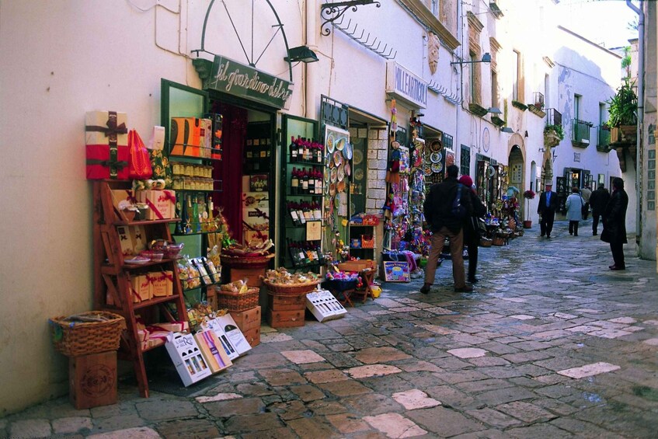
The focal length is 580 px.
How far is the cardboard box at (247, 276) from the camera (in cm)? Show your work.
Endpoints: (230, 275), (263, 275)
Physical size ≈ 34.7 cm
Apparent size = 263 - 230 = 33 px
Distance from the camera = focal length × physical size / apparent size = 580 × 34.7 / 33 = 609.9 cm
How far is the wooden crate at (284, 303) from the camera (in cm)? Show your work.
Endpoints: (268, 303), (306, 302)
Physical size ≈ 38.9 cm
Apparent size = √((306 - 268)² + (303 - 302)²) = 38 px
Distance from the camera = focal length × physical size / apparent size = 580 × 38.9 / 38 = 593.7 cm
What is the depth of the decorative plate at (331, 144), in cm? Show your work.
Endpoints: (330, 133), (331, 153)
Physical size ≈ 25.2 cm
Apparent size = √((331 - 330)² + (153 - 133)²) = 20 px
Distance from the camera = focal length × physical size / apparent size = 580 × 25.2 / 20 = 730.8 cm
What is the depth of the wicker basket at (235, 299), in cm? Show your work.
Endpoints: (217, 301), (259, 298)
Physical size ≈ 38.3 cm
Apparent size = √((259 - 217)² + (301 - 298)²) = 42 px
Distance from the camera = focal length × physical size / apparent size = 580 × 38.3 / 42 = 528.9 cm
